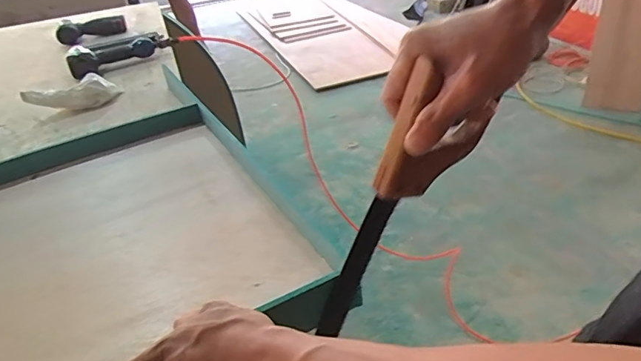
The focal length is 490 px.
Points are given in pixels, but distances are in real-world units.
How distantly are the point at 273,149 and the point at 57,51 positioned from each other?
3.475ft

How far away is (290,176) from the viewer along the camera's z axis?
2199 millimetres

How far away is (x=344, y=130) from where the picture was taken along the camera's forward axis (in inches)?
100.25

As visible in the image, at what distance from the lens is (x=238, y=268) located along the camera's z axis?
0.505m

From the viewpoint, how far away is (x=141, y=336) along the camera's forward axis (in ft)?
1.462

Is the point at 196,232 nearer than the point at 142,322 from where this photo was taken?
No

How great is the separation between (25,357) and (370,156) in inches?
78.65

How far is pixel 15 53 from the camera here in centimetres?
131.1

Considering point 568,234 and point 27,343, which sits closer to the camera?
point 27,343

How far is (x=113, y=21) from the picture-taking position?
4.809 feet

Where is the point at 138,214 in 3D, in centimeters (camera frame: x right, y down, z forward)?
(-22.6, 4.2, 61.3)

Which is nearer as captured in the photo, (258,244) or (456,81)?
(456,81)

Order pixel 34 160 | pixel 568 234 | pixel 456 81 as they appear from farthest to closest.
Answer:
pixel 568 234 > pixel 34 160 > pixel 456 81

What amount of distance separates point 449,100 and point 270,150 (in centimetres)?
196.1

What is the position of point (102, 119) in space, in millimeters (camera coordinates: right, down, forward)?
(-404, -113, 917)

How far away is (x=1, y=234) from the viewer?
593mm

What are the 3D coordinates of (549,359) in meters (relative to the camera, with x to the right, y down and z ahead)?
(0.097, 0.075, 0.208)

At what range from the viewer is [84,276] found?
0.515 m

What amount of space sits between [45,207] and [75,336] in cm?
25.7

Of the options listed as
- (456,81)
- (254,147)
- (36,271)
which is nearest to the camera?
(456,81)

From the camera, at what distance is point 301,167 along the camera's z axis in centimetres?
223.3

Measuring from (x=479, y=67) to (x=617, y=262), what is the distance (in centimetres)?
159.3

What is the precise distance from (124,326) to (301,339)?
0.230 meters
